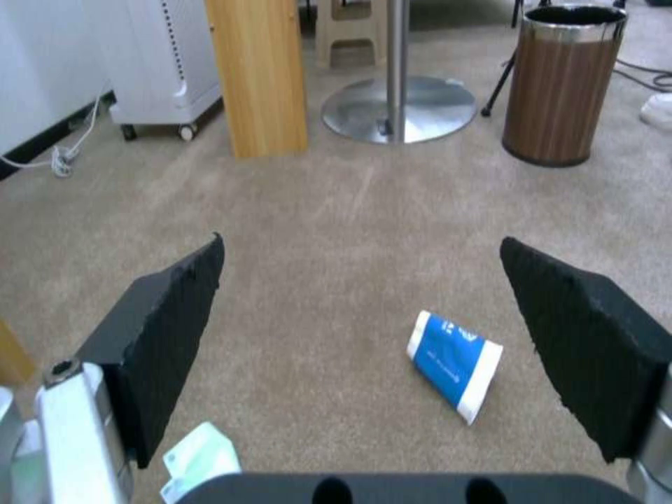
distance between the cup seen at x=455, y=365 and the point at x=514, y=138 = 0.67 m
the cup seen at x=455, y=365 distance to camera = 0.47 m
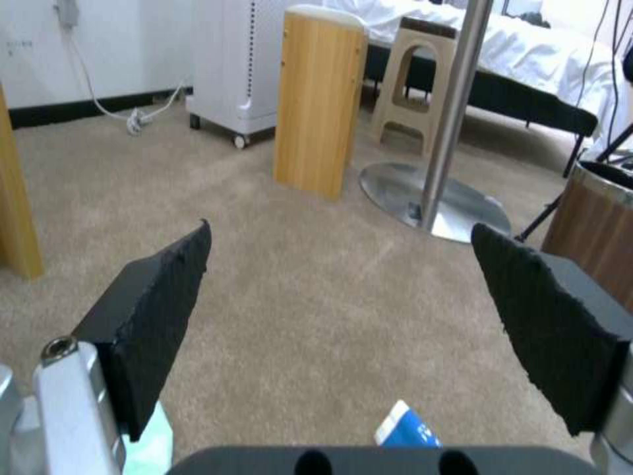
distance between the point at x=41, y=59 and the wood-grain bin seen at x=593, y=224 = 1.70 m
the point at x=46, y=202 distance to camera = 0.78 m
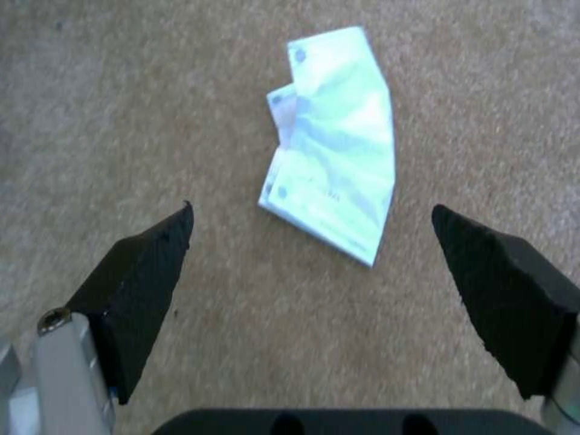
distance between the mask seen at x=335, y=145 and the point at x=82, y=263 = 0.20 m
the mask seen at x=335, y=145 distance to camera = 0.21 m
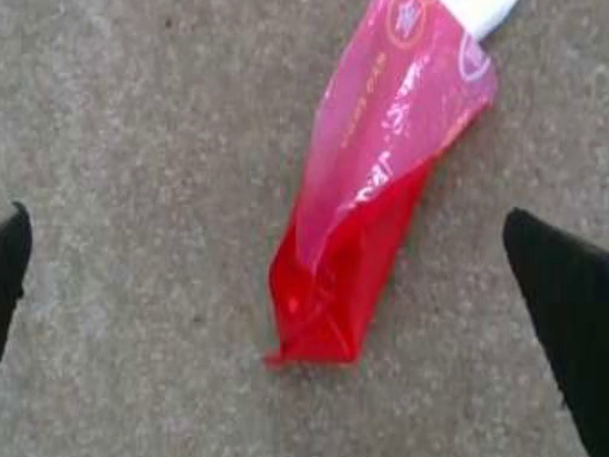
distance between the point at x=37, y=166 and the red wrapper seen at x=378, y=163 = 0.21 m
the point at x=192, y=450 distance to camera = 0.27 m
